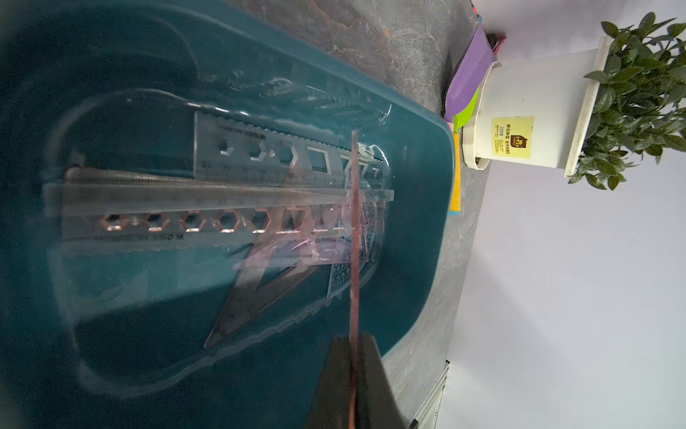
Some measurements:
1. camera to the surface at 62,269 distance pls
Approx. 0.091 m
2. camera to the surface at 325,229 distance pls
Approx. 0.189 m
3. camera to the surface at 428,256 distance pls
Approx. 0.224 m
